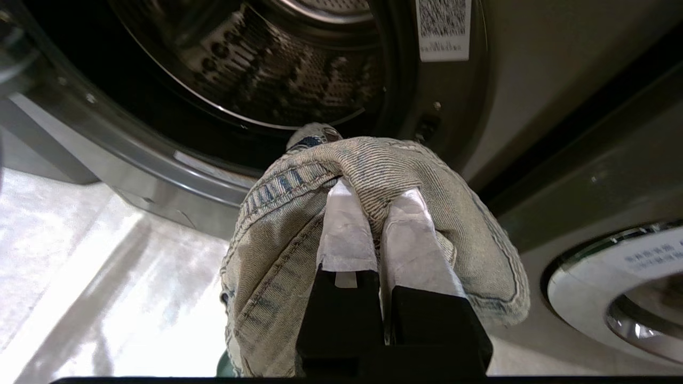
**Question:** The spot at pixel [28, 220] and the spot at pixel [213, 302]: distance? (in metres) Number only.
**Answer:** 0.487

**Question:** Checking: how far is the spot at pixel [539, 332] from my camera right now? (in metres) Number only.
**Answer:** 0.637

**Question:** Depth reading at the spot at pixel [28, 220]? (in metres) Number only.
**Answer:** 0.805

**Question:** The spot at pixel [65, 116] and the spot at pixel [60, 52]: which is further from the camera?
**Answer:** spot at pixel [65, 116]

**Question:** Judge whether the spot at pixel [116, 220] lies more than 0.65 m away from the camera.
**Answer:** Yes

